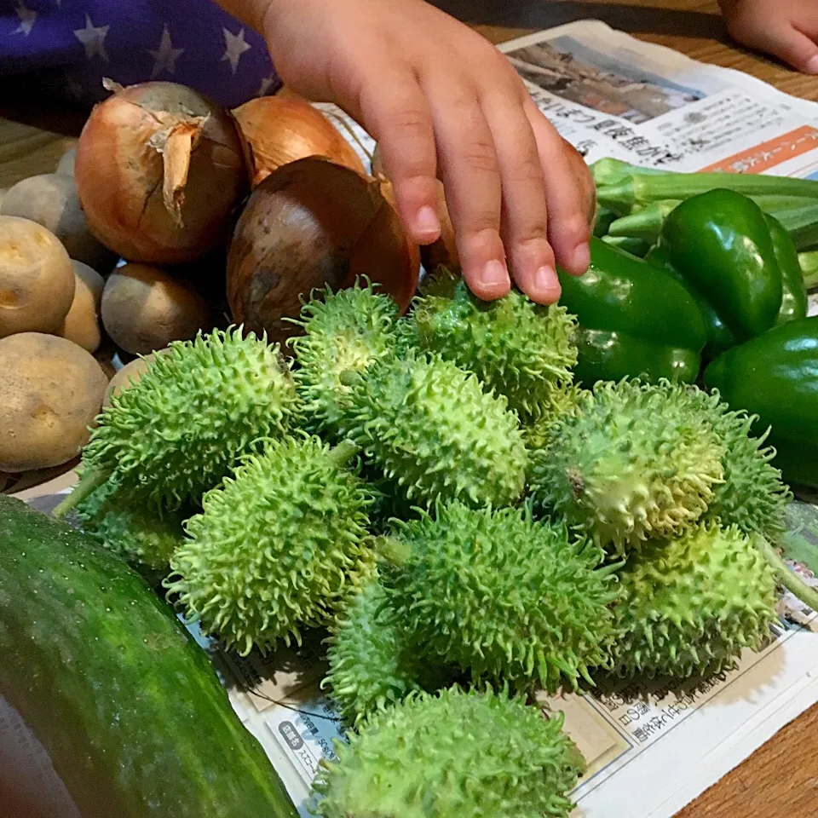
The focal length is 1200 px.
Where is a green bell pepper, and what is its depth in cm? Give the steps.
Pixel: (727, 259)
Opposite edges: (694, 196), (764, 329)
Apparent size = sqrt((764 - 694)**2 + (329 - 196)**2) = 150 px
Real size ~ 5.5 cm
Depth = focal length * real size / apparent size = 1200 * 5.5 / 150 = 44.0 cm
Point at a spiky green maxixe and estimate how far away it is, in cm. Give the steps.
Pixel: (189, 418)
Opposite edges: (54, 510), (281, 359)
Apparent size = sqrt((281 - 54)**2 + (510 - 359)**2) = 273 px
Real size ~ 7.9 cm
Depth = focal length * real size / apparent size = 1200 * 7.9 / 273 = 34.7 cm
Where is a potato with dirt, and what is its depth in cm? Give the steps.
Pixel: (150, 308)
Opposite edges: (102, 301), (209, 318)
Apparent size = sqrt((209 - 102)**2 + (318 - 301)**2) = 108 px
Real size ~ 3.9 cm
Depth = focal length * real size / apparent size = 1200 * 3.9 / 108 = 43.3 cm
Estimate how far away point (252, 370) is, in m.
0.348
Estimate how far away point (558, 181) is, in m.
0.397
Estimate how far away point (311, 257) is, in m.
0.403
